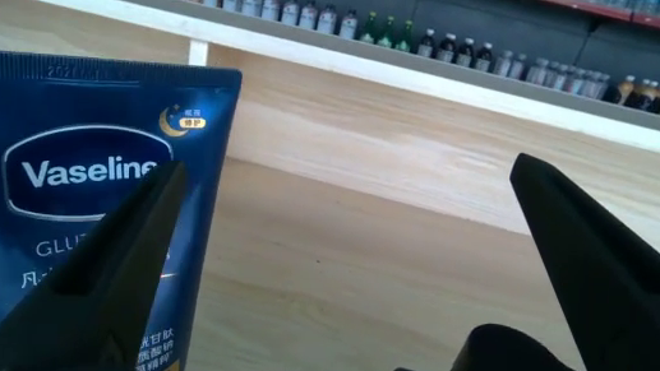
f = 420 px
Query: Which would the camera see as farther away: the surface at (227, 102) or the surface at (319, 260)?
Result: The surface at (319, 260)
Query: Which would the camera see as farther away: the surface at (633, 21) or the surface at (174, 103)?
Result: The surface at (633, 21)
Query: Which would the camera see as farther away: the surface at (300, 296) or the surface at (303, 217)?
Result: The surface at (303, 217)
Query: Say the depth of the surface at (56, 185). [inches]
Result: Roughly 4.6 inches
